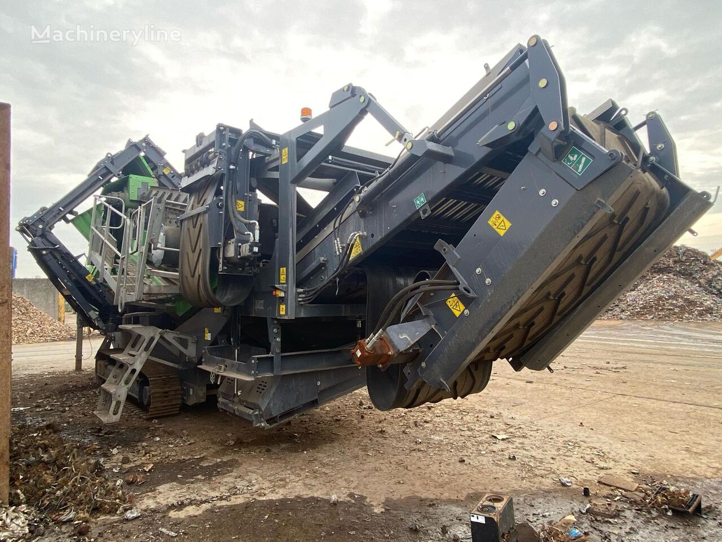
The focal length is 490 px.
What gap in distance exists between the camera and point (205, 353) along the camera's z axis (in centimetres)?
503

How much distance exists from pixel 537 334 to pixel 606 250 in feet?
2.70

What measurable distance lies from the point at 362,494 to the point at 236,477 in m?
1.10

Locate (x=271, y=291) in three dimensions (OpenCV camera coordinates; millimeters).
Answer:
(-792, 182, 4305)

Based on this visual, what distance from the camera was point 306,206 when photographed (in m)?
4.78

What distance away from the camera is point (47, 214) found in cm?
726

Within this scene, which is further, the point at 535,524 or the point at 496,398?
the point at 496,398

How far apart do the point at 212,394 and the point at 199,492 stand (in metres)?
2.88

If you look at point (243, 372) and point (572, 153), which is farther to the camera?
point (243, 372)

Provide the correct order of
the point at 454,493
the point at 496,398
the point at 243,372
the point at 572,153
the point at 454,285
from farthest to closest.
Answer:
the point at 496,398
the point at 243,372
the point at 454,493
the point at 454,285
the point at 572,153

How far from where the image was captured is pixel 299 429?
5305 mm

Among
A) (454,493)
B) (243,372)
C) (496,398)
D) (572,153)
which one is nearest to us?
(572,153)

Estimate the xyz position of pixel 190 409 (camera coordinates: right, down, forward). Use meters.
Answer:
(-2.23, 1.80, 6.35)

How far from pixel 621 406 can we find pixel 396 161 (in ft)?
15.7

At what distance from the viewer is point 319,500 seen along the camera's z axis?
3.56m

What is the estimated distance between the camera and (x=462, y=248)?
2.92 metres

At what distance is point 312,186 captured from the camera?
4.56 meters

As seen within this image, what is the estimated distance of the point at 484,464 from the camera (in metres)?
4.21

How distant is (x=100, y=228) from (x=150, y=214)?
8.38ft

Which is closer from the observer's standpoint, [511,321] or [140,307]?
[511,321]

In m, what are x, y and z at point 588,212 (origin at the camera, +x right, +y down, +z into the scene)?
(1.13, -0.29, 2.41)

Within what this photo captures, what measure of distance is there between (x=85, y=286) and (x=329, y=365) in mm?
5030

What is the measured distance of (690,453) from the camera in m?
4.39
